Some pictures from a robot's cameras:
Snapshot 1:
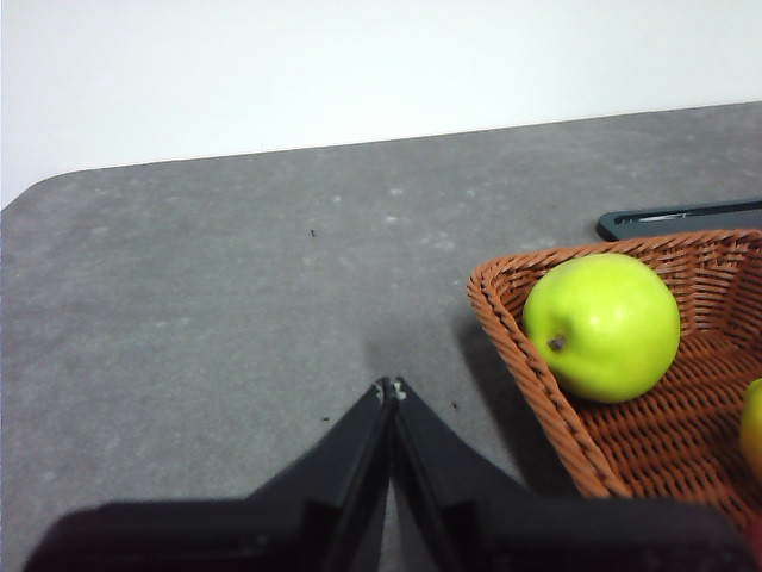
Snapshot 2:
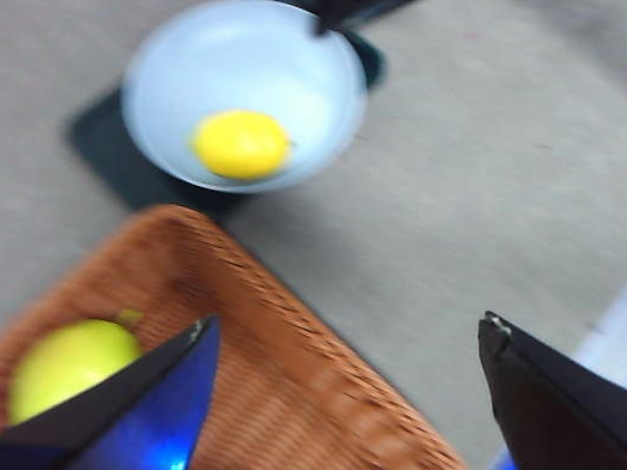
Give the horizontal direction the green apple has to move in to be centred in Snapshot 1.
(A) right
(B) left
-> B
